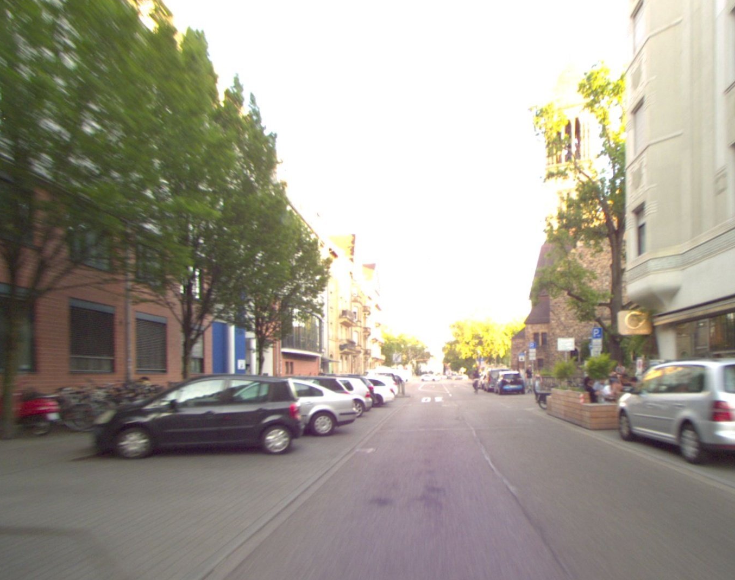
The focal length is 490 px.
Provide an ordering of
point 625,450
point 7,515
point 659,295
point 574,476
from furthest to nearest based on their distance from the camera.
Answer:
point 659,295
point 625,450
point 574,476
point 7,515

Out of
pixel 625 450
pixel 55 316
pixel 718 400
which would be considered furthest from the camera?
pixel 55 316

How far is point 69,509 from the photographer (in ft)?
20.3

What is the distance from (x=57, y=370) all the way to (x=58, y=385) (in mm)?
490

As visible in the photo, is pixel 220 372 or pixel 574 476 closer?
pixel 574 476

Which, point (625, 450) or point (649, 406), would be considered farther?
point (625, 450)

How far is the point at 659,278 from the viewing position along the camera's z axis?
15.5 metres

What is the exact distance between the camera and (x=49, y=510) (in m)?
6.12

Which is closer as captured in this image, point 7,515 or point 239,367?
point 7,515

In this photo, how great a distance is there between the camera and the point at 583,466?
7.79m

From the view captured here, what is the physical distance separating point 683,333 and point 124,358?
20.3 meters

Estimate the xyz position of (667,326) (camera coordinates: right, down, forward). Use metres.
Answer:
(10.26, 1.23, 15.76)

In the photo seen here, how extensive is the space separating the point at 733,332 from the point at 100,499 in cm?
2038

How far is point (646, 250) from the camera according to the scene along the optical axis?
16149 millimetres

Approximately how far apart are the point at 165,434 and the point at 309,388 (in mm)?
4079

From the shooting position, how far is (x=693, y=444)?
667 cm

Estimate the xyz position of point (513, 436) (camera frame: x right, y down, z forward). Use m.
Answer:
(3.80, 3.76, 11.96)

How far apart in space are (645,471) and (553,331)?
4371 centimetres

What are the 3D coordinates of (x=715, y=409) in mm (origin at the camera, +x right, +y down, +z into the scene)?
(4962, 1668, 6307)

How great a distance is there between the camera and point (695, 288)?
555 inches

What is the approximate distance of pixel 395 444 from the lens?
11.4 meters

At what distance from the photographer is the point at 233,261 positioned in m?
15.9

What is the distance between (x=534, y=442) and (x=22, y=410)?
11.1 m
